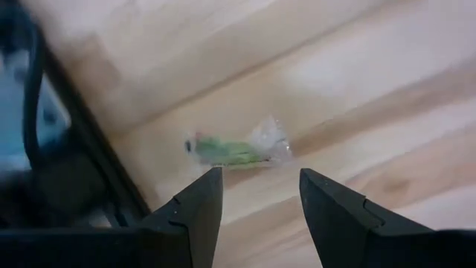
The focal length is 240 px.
- Tell me if the small green candy located at <234, 151> is further right than the fingers. Reply YES or NO.
= NO
- Along the tool's pointing axis, how far past the tip is the small green candy located at <234, 151> (mm)? Leave out the unit.
= 66
